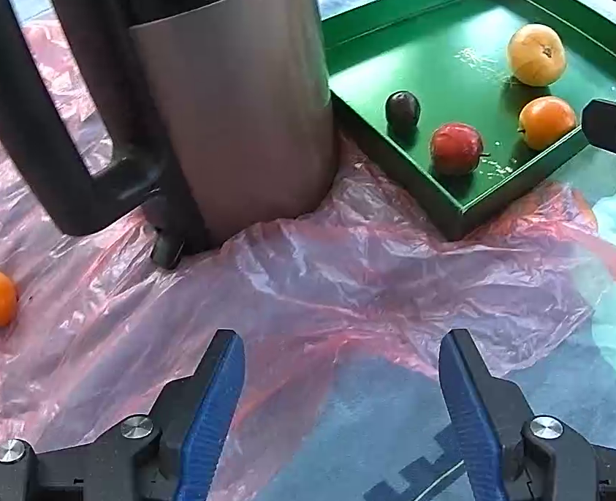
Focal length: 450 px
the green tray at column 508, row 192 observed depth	25.1 centimeters
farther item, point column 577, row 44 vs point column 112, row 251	point column 577, row 44
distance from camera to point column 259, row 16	17.1 centimeters
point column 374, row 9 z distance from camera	36.5 centimeters
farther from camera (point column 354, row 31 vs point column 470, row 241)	point column 354, row 31
